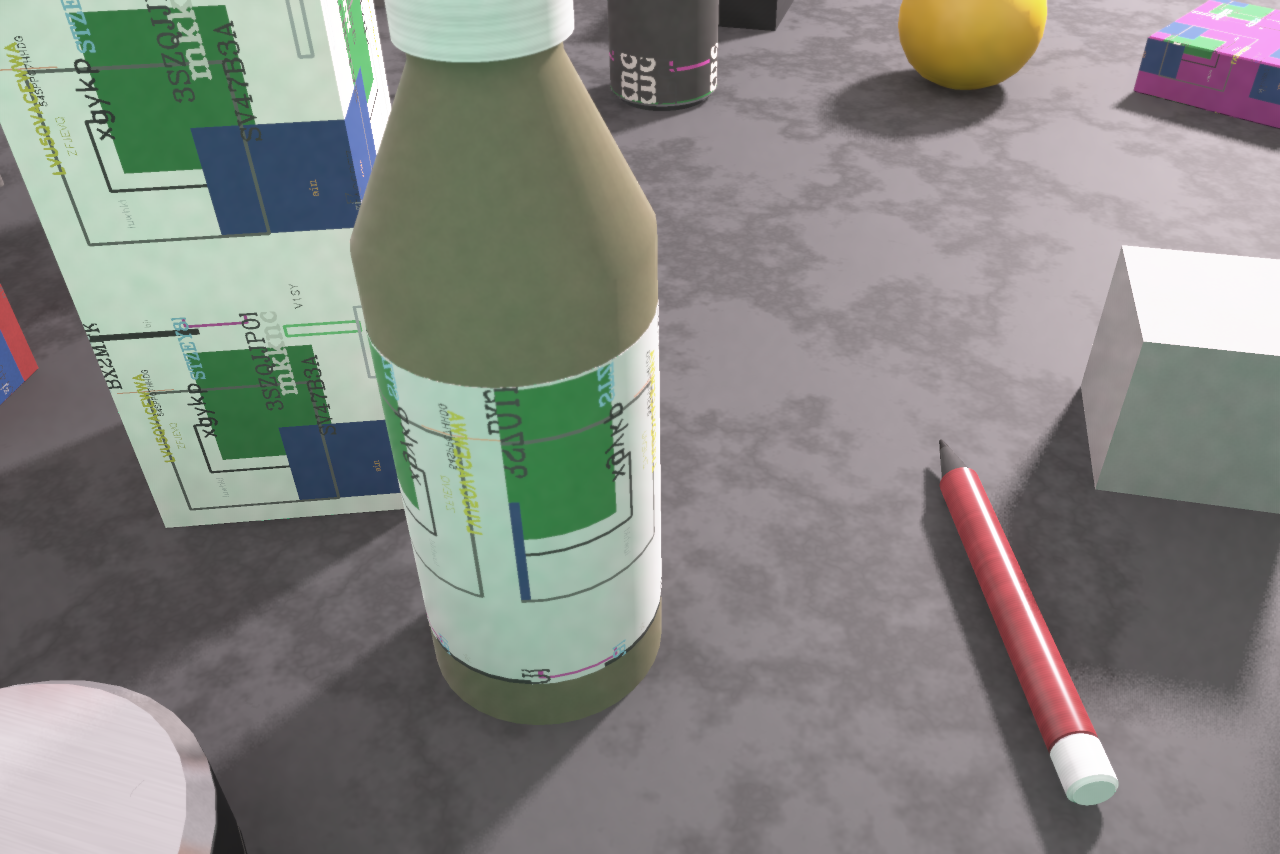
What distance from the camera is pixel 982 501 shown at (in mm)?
287

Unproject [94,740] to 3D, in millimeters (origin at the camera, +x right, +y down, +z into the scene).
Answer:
(-104, 60, 205)

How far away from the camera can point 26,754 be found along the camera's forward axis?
7.98 inches

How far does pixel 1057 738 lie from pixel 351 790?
15.3cm

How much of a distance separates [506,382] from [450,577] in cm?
5.6

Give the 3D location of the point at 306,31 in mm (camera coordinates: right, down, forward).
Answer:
(-68, -81, 221)

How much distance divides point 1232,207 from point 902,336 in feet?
0.57

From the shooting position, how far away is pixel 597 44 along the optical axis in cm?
59.9

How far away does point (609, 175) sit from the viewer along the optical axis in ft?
0.60

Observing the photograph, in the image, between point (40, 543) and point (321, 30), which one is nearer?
point (321, 30)

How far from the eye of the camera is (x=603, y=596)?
0.23 m

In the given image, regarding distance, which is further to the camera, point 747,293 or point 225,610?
point 747,293

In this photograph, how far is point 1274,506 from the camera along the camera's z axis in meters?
0.30

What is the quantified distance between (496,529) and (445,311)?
5.0 cm

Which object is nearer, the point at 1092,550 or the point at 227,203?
the point at 227,203

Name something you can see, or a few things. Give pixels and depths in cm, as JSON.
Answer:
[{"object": "pen", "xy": [1027, 638], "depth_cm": 25.1}]

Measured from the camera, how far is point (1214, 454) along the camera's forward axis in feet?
0.95

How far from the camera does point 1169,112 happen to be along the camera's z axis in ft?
1.68
